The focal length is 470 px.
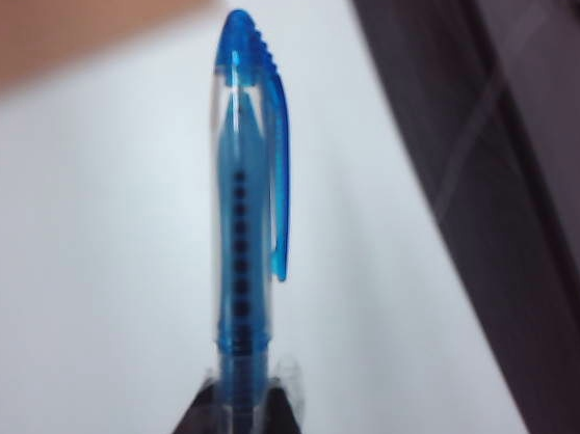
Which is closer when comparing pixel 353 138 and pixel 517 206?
pixel 353 138

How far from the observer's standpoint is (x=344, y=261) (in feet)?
0.858

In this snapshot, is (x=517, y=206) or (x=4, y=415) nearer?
(x=4, y=415)

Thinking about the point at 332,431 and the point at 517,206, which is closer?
the point at 332,431

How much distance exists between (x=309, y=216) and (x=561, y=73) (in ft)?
1.983

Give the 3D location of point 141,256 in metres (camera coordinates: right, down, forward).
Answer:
(-0.085, 0.023, 0.269)

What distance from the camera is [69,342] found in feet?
0.880

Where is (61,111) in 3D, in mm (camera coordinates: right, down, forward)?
(-135, -62, 277)

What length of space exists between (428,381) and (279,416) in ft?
0.630

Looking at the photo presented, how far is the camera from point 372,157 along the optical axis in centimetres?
26.4

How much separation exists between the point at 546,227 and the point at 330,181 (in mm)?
734

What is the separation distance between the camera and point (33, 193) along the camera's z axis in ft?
0.903

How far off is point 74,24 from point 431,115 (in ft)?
2.500

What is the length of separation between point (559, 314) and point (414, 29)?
0.598 meters

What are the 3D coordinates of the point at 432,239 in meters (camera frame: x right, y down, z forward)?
(0.077, 0.012, 0.258)

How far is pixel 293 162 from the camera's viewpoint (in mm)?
267

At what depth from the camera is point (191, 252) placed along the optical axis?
0.268m

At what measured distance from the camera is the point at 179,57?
274 mm

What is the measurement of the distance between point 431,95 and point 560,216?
0.316 m

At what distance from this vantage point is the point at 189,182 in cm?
27.0

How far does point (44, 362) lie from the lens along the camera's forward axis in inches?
10.56
